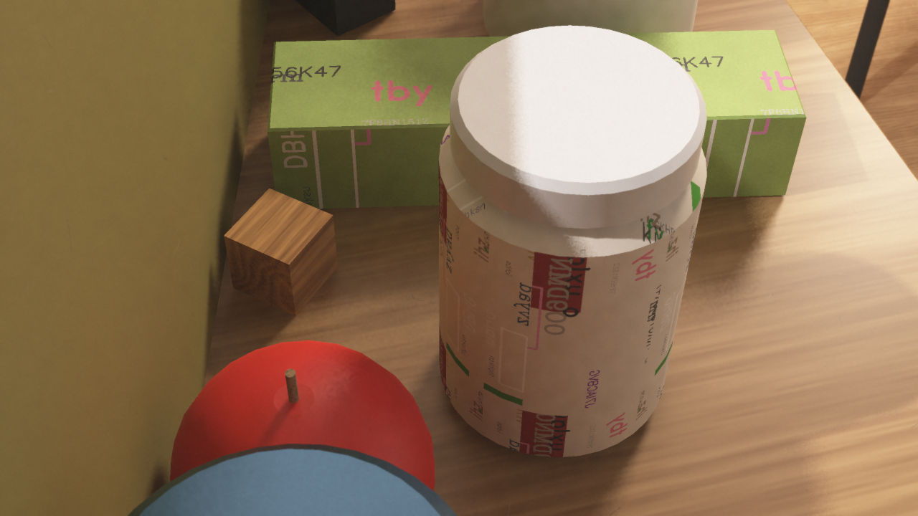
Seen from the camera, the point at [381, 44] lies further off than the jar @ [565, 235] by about 13.9 centimeters.
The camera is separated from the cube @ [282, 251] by 39.4 centimeters.
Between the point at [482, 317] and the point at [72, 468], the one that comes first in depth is the point at [72, 468].
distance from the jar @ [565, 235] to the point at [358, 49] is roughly 16.3 centimeters
